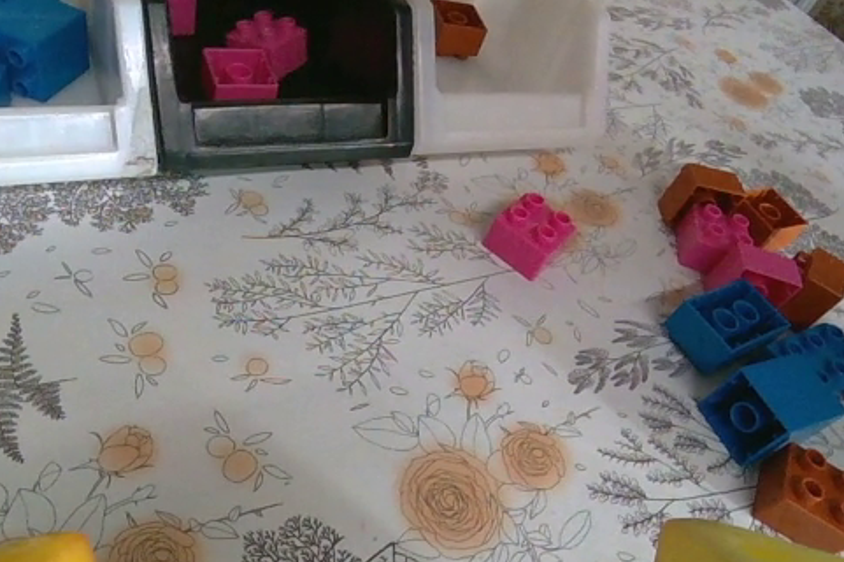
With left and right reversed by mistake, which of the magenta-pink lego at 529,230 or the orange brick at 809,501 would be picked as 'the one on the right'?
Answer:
the magenta-pink lego
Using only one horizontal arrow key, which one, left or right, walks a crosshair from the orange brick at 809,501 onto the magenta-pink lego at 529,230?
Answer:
left
